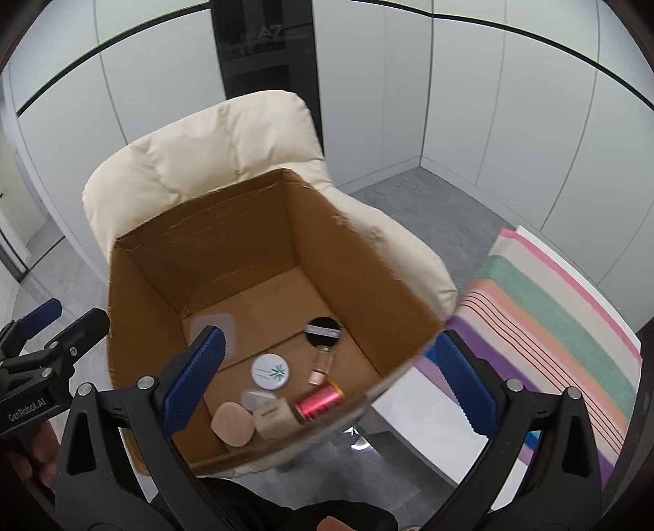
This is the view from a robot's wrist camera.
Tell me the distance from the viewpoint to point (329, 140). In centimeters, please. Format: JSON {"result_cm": 105.4}
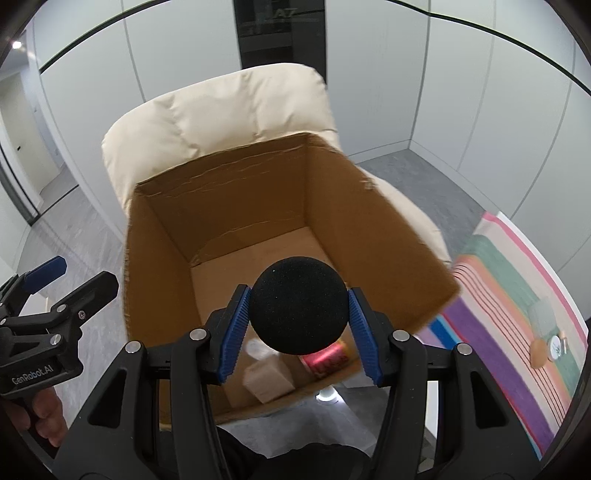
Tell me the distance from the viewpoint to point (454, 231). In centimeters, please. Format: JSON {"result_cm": 96.8}
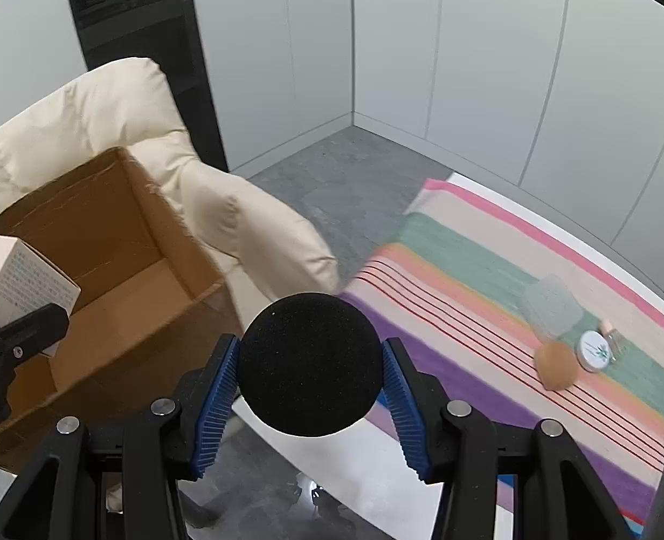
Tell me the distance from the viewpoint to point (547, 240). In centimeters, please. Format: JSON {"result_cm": 47.3}
